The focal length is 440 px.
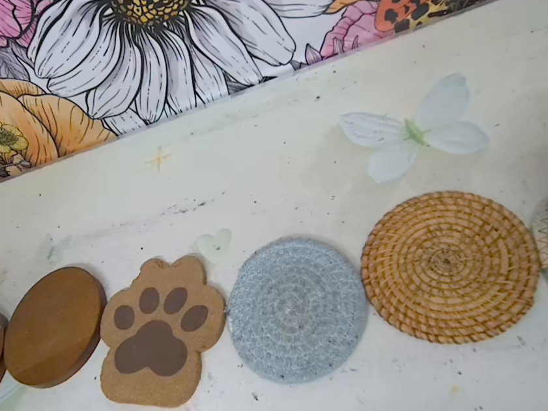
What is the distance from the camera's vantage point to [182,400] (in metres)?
0.310

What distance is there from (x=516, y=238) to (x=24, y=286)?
1.450ft

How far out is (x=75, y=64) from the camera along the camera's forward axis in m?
0.466

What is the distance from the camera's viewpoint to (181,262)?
0.377 meters

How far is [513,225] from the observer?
31.2 centimetres

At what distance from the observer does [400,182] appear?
361 millimetres

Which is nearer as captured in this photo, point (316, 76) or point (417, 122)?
point (417, 122)

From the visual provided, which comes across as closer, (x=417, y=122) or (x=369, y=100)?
(x=417, y=122)

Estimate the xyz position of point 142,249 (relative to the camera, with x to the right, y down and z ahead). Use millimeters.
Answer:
(-128, 41, 406)

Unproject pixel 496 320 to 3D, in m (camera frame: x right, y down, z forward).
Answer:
(0.134, 0.068, 0.281)

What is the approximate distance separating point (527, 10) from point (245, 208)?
28.4cm

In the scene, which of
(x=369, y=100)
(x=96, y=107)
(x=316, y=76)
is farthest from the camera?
(x=96, y=107)

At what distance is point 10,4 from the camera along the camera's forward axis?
41.2 centimetres

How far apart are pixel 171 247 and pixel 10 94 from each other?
0.275 meters

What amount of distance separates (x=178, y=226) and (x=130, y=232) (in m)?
0.055

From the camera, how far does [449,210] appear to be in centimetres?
33.1

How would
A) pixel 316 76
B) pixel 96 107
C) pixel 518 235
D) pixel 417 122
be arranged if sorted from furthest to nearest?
pixel 96 107 → pixel 316 76 → pixel 417 122 → pixel 518 235

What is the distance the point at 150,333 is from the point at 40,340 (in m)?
0.114

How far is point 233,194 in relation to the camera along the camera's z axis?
16.03 inches

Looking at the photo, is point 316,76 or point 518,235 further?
point 316,76

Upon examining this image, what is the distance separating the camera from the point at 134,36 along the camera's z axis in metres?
0.450

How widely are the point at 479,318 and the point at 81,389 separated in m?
0.305

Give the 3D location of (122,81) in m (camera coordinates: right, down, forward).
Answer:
(-0.172, -0.128, 0.489)
